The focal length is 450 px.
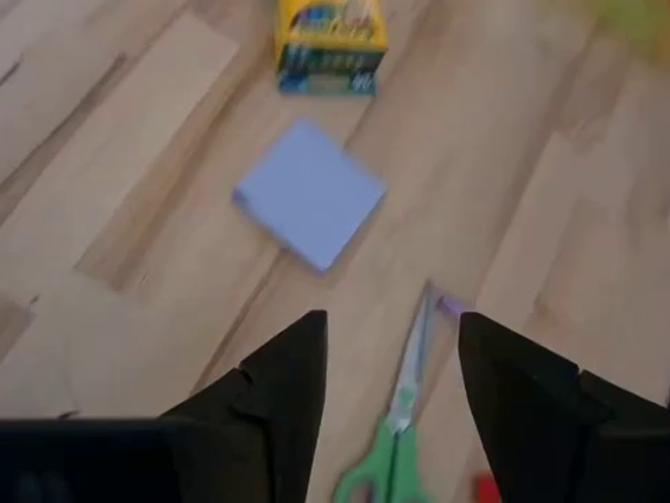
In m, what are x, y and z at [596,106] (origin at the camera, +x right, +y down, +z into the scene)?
(0.232, -0.128, 0.389)

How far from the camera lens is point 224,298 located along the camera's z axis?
0.925 feet

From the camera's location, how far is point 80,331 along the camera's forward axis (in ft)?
0.848

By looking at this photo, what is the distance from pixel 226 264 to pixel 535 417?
0.239m

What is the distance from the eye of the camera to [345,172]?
12.30 inches

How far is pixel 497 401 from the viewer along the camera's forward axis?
81 millimetres

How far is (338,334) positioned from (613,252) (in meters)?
0.250

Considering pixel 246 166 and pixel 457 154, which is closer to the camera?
pixel 246 166

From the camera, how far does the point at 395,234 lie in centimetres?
31.9

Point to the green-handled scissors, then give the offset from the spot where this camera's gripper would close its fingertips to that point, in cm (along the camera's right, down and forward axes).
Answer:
[390, 440], offset (2.0, 10.2, 18.1)

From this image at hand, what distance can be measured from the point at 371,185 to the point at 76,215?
18.4 cm

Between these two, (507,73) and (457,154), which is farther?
(507,73)

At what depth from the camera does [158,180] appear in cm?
28.2

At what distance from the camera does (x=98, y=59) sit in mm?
284

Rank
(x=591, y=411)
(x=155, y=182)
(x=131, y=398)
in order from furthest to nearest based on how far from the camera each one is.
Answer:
(x=155, y=182) > (x=131, y=398) > (x=591, y=411)

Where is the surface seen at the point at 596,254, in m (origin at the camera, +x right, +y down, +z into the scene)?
(0.218, 0.003, 0.364)

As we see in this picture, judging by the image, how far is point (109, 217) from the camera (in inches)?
10.71

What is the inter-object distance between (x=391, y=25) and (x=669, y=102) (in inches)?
11.33
